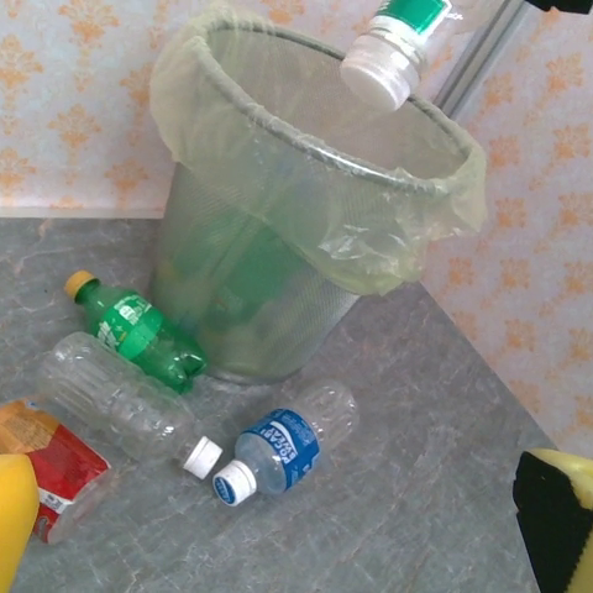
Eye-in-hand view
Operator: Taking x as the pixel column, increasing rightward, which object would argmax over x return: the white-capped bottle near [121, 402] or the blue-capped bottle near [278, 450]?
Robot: the blue-capped bottle
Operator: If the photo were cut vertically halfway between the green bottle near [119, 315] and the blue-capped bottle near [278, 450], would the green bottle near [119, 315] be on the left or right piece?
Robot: left
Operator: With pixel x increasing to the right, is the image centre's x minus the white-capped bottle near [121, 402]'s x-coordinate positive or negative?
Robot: positive
